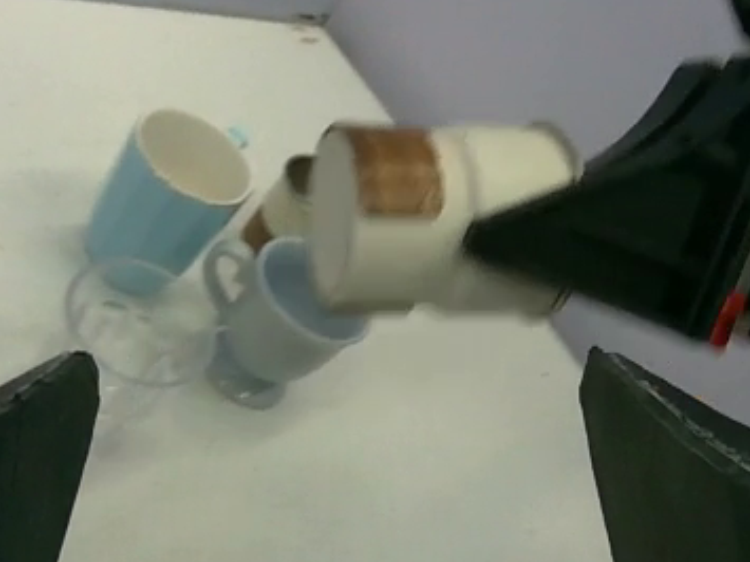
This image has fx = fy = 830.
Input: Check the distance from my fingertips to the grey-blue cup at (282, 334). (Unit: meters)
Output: Around 0.361 meters to the grey-blue cup at (282, 334).
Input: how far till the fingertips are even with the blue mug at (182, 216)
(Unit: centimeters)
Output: Still 27.2 centimeters.
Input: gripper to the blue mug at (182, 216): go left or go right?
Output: Looks like left.
